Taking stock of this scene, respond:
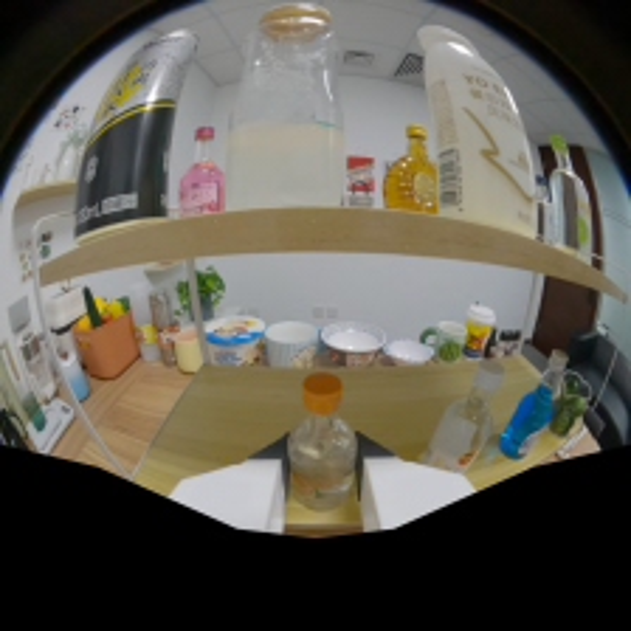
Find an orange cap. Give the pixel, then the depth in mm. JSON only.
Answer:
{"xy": [322, 392], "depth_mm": 94}

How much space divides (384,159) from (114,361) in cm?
202.0

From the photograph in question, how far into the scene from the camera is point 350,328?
0.602m

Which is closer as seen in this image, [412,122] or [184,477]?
[184,477]

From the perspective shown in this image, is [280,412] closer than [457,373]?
Yes

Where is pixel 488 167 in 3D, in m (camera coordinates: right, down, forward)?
(0.065, -0.057, 0.061)

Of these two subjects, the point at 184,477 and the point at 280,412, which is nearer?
the point at 184,477

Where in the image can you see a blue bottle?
(528,421)

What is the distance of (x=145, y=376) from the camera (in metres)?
0.505

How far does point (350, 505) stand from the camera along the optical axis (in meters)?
0.128

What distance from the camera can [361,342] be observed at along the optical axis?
558 millimetres

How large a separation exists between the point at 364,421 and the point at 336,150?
0.209 metres

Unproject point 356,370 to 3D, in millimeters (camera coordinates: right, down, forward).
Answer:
(49, 64, 289)

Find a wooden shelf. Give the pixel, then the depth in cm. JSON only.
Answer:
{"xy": [325, 232], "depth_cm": 5.4}

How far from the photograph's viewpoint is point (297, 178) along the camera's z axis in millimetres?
69

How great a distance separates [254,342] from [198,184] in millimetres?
381

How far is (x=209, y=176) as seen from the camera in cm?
16.3

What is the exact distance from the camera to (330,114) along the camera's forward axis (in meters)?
0.063

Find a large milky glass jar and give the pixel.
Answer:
[285,119]

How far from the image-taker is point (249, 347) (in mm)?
498

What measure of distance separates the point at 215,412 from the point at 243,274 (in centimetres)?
178.3
